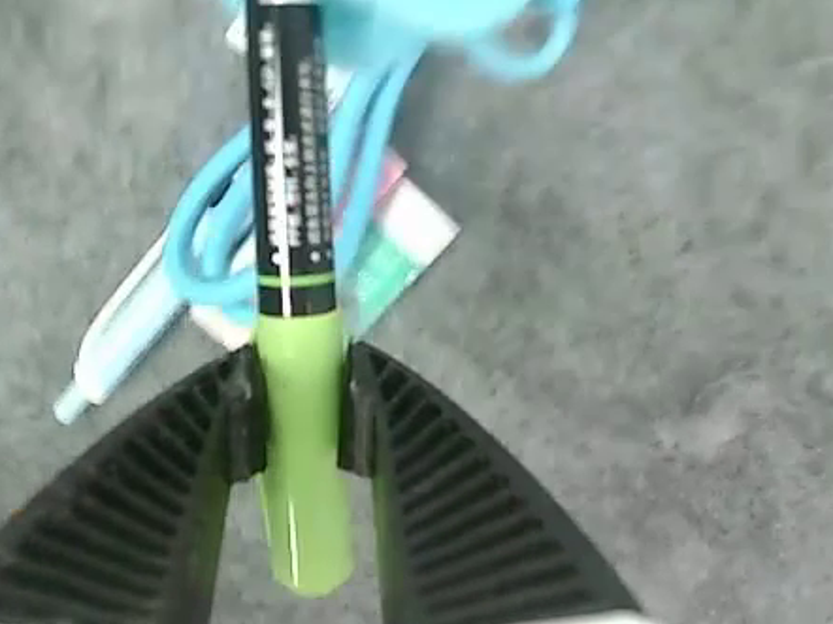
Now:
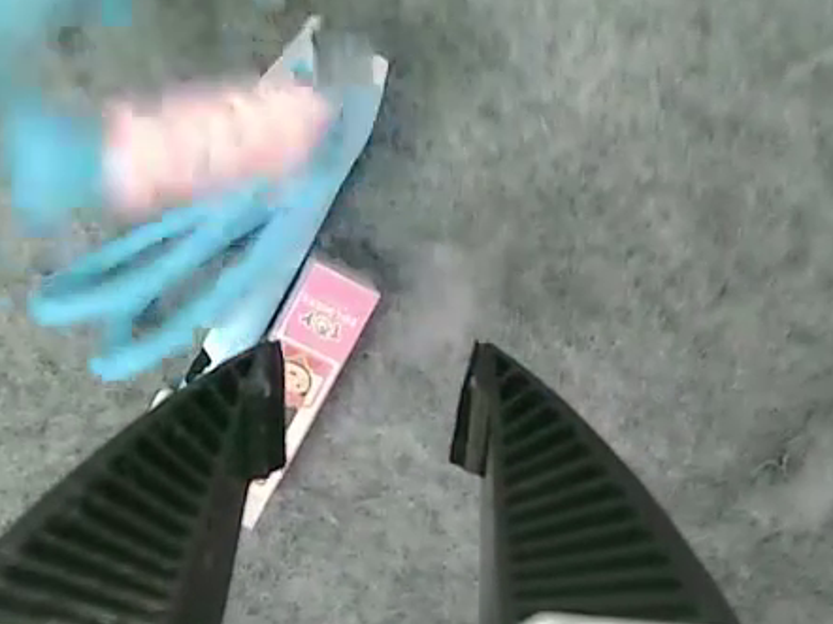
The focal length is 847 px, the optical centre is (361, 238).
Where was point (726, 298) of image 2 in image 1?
[688, 251]
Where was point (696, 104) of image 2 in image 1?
[712, 74]
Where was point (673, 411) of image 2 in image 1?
[618, 337]
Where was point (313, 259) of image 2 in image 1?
moved
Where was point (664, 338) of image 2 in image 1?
[628, 272]
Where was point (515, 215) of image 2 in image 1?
[531, 134]
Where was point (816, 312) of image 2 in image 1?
[759, 280]
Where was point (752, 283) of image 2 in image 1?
[714, 243]
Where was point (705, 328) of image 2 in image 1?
[664, 272]
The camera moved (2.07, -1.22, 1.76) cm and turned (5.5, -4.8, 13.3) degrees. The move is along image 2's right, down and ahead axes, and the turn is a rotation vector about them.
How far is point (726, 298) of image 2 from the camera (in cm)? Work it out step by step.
Same point in image 1: (688, 251)
Lens distortion: small
Without the rotation = (688, 251) rotated by (-5.5, 4.8, -13.3) degrees = (776, 247)
Disparity in y = 247 − 298 = -51 px
Pixels from centre = 247 − 238 = 9 px
Depth = (focal length × move down − pixels from centre × move ahead) / disparity = (847 × (-1.22) − 9 × 1.76) / (-51) = (-1033.34 − 15.84) / (-51) = -1049.18 / (-51) = 20.6 cm
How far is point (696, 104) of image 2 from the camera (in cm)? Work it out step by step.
Same point in image 1: (712, 74)
Lens distortion: small
Without the rotation = (712, 74) rotated by (-5.5, 4.8, -13.3) degrees = (751, 66)
Disparity in x = 751 − 696 = 55 px
Pixels from centre = 751 − 361 = 390 px
Depth = (focal length × move right − pixels from centre × move ahead) / disparity = (847 × 2.07 − 390 × 1.76) / 55 = (1753.29 − 686.4) / 55 = 1066.89 / 55 = 19.4 cm
